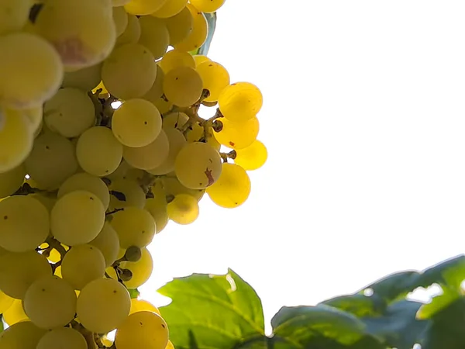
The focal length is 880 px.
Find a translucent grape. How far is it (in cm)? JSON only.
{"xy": [77, 218], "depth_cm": 23.9}
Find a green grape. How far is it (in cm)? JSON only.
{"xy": [51, 160], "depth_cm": 25.2}
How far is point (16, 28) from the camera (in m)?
0.20
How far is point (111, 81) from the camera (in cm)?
25.9
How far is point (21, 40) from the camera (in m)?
0.19
